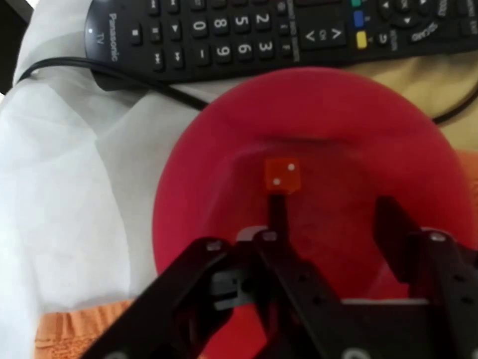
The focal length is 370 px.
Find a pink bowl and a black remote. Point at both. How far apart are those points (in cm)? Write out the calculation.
Pink bowl: pixel (313, 100), depth ≈ 16.2 cm
Black remote: pixel (239, 45), depth ≈ 18.1 cm
Gap in the image plane ≈ 4.7 cm
Depth gap = 18.1 − 16.2 = 1.9 cm
Straight-line distance = √(gap in the image plane² + depth gap²) = √(4.7² + 1.9²) = 5.1 cm
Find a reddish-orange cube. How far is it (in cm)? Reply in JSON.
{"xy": [282, 174], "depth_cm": 17.0}
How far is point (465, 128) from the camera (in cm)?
18.3
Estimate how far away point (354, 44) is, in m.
0.180
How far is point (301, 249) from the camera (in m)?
0.176
